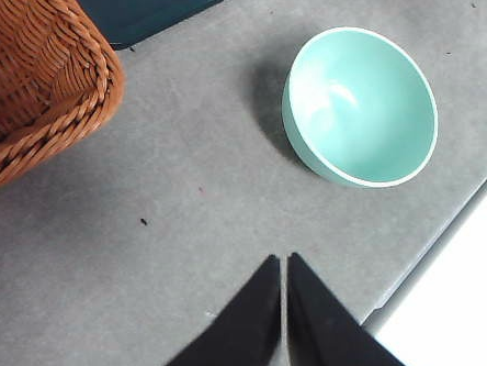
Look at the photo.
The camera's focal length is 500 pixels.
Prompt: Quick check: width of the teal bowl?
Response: 119 millimeters

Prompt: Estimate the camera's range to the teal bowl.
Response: 408 millimeters

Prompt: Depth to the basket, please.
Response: 310 millimeters

